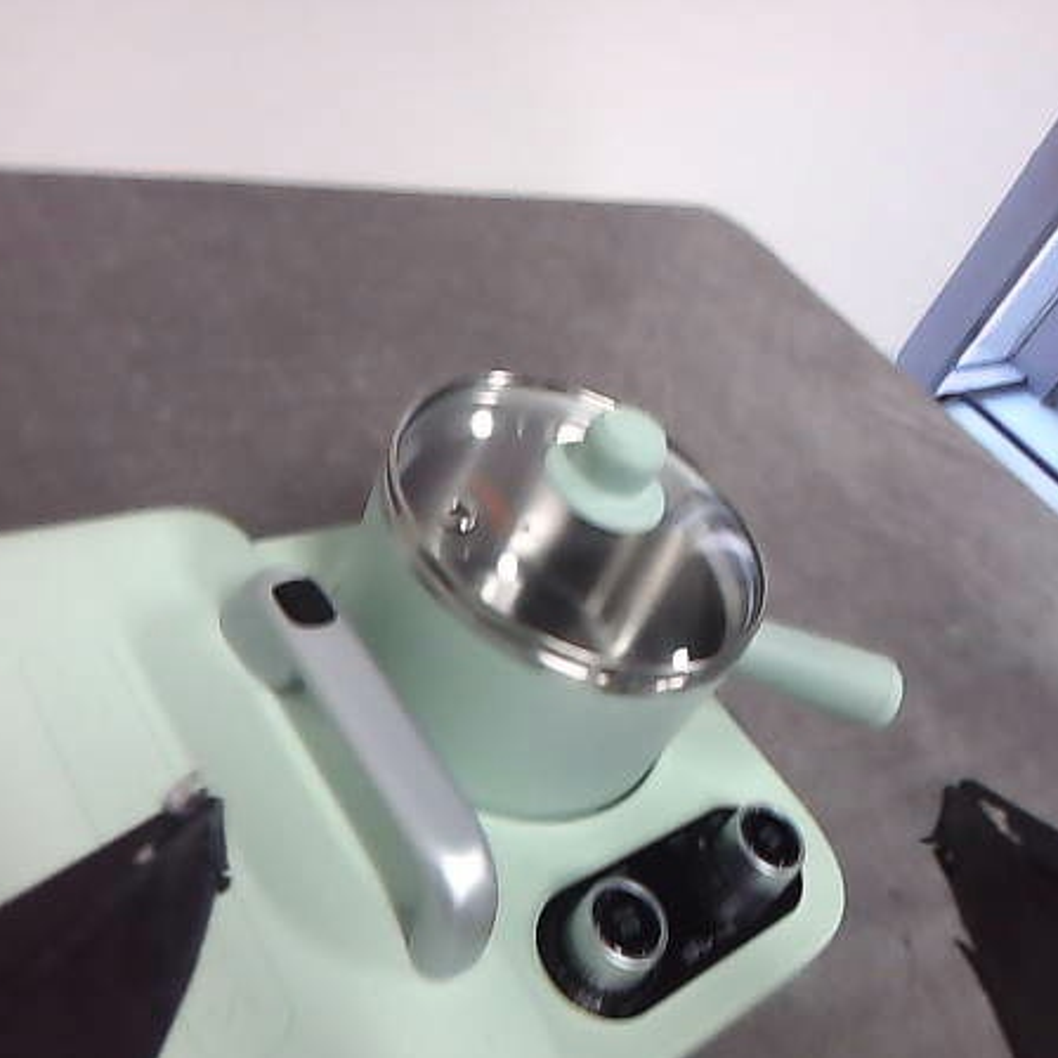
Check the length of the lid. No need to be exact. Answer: 0.15 metres
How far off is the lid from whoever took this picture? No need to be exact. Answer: 0.39 metres
